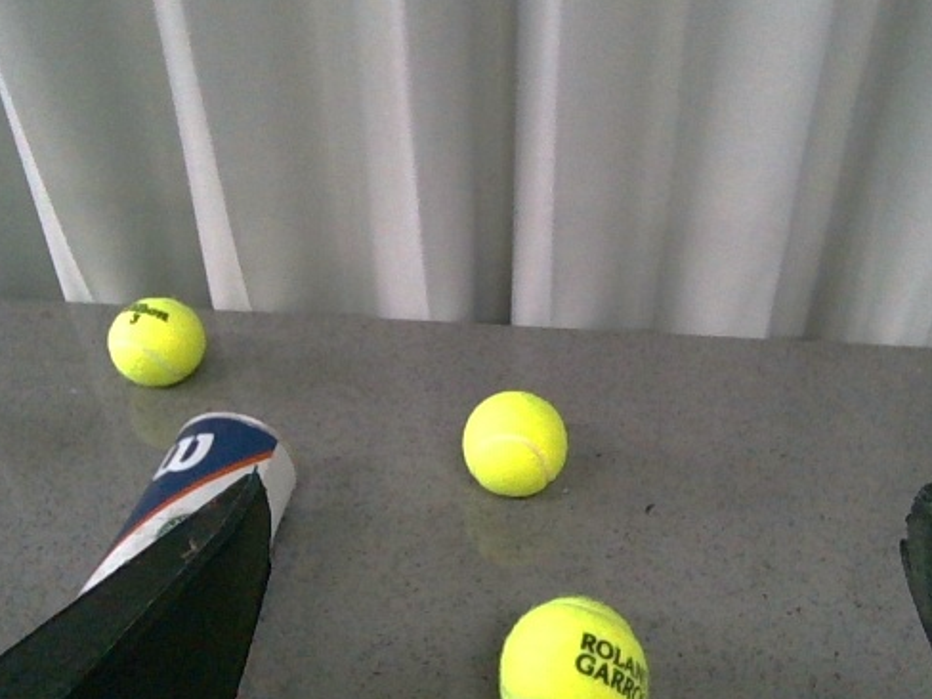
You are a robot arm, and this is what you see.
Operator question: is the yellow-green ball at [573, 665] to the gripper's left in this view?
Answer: no
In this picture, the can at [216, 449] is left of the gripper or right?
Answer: left
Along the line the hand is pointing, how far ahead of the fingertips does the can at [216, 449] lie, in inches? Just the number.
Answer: 10.0
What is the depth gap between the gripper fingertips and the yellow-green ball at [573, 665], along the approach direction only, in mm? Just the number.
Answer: 134
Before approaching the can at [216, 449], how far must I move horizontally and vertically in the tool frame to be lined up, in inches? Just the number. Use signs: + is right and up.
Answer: (-6.8, -7.8)
